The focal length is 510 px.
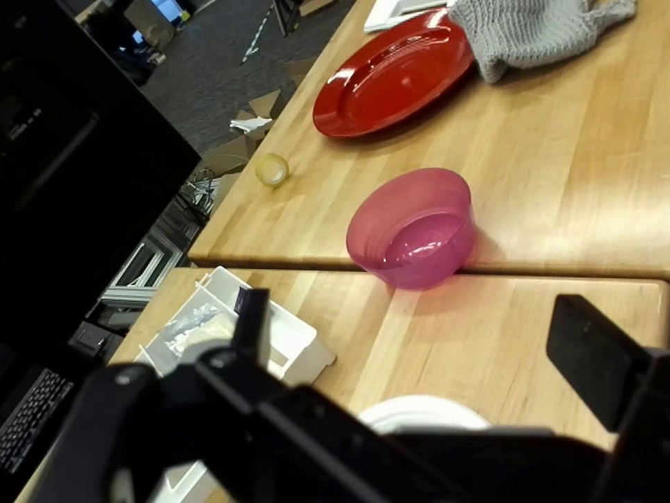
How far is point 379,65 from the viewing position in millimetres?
783

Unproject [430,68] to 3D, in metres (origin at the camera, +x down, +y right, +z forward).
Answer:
(-0.248, 0.129, 0.698)

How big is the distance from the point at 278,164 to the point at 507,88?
0.31m

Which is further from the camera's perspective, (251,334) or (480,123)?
(480,123)

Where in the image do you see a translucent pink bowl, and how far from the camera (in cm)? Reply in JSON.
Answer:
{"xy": [411, 238], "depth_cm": 51.0}

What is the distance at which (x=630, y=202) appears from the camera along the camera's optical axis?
401 mm

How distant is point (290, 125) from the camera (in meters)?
0.84

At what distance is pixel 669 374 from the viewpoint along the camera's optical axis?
11.4 cm

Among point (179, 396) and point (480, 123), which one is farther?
point (480, 123)

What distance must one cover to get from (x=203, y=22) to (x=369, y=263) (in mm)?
6510

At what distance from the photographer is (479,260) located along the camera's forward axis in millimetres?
447

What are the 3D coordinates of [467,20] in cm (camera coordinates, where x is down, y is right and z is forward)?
(-26.1, 15.0, 58.4)

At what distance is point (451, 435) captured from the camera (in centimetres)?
9.5

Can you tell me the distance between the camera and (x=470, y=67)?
2.069 ft

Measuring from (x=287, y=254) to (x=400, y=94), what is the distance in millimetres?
275

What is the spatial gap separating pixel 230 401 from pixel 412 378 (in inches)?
12.85

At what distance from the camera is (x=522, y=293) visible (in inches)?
15.85

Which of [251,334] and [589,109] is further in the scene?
[589,109]
